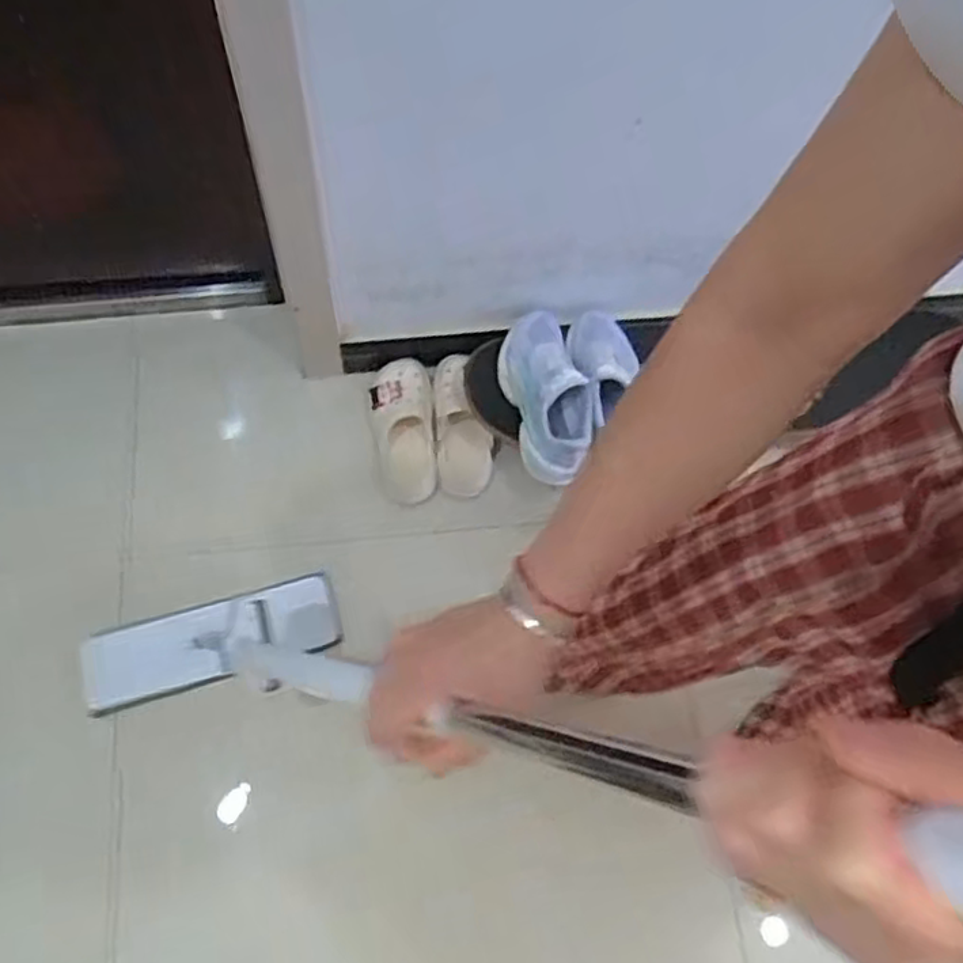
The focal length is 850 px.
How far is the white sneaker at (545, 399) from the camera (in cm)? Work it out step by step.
Opposite edges: (523, 316), (570, 482)
Physical span across the line of sight: about 23.9 cm
Span in the image = sqrt((570 - 523)^2 + (482 - 316)^2) = 173 px
Depth = focal length * physical span / span in the image = 850 * 23.9 / 173 = 117.4 cm
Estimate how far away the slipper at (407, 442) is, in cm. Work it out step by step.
Opposite edges: (398, 359), (407, 506)
Physical span across the line of sight: about 22.2 cm
Span in the image = sqrt((407 - 398)^2 + (506 - 359)^2) = 147 px
Depth = focal length * physical span / span in the image = 850 * 22.2 / 147 = 128.4 cm
